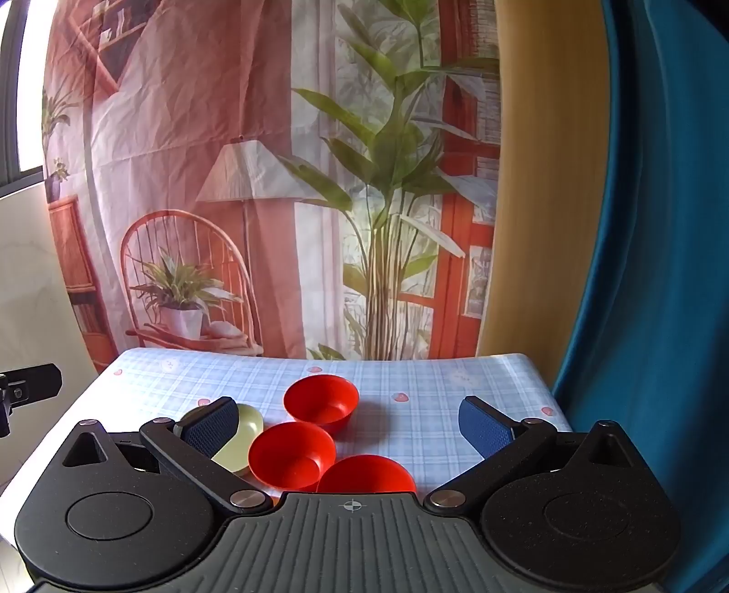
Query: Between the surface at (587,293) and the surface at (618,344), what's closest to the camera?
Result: the surface at (618,344)
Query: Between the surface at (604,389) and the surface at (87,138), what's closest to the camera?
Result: the surface at (604,389)
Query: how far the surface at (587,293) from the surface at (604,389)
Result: 29.9 centimetres
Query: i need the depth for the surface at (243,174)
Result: 63.6 centimetres
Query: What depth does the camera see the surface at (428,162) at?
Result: 57.7 centimetres
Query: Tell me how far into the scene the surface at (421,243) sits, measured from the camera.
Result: 65.3 centimetres
